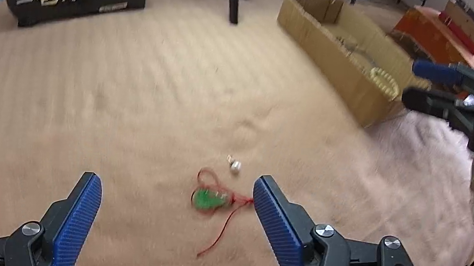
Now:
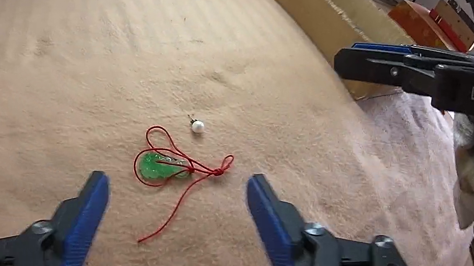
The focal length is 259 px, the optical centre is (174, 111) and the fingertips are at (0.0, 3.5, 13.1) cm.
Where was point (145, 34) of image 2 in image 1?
[185, 87]
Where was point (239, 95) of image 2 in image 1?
[265, 136]
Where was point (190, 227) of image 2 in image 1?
[233, 242]
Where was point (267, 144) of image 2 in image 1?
[289, 175]
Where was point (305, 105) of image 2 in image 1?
[319, 139]
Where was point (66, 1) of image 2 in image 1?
[110, 54]
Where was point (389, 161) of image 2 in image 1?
[391, 180]
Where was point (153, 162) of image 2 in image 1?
[204, 196]
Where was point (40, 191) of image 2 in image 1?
[118, 225]
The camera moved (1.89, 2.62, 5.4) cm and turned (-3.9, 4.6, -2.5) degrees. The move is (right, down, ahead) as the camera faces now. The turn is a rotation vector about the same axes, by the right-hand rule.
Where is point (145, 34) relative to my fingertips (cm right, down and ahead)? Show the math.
Match in image 1: (185, 87)
Lens distortion: too large to triangulate
Estimated depth ≈ 23.9 cm
Right of the camera ≈ -2.8 cm
Down from the camera ≈ -7.3 cm
Offset = (right, down, depth) − fingertips = (-2.8, -7.3, 23.9) − (0.0, 3.5, 13.1) = (-2.8, -10.8, 10.8) cm
Between the fingers? no
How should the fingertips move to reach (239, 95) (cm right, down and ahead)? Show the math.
Match in image 1: (265, 136)
Lens distortion: too large to triangulate
Estimated depth ≈ 21.0 cm
Right of the camera = (x − centre x) × depth ÷ focal length = (239 − 174) × 21.0 ÷ 259 = 5.3 cm
Down from the camera = (y − centre y) × depth ÷ focal length = (95 − 111) × 21.0 ÷ 259 = -1.3 cm
Offset = (right, down, depth) − fingertips = (5.3, -1.3, 21.0) − (0.0, 3.5, 13.1) = (5.3, -4.8, 7.9) cm
Between the fingers? no
